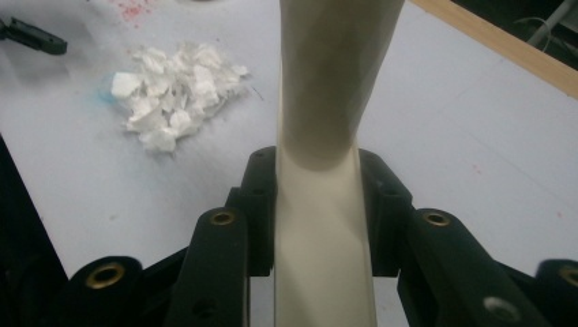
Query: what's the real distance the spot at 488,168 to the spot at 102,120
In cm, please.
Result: 35.8 cm
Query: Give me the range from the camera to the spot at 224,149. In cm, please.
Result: 26.1 cm
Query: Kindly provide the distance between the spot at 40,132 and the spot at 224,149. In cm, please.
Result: 16.0 cm
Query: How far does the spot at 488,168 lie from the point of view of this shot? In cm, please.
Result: 27.5 cm
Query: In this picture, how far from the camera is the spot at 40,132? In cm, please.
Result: 25.5 cm
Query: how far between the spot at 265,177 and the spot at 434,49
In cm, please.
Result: 36.5 cm
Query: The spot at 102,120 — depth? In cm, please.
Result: 26.8 cm
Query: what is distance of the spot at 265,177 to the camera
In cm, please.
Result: 8.8 cm
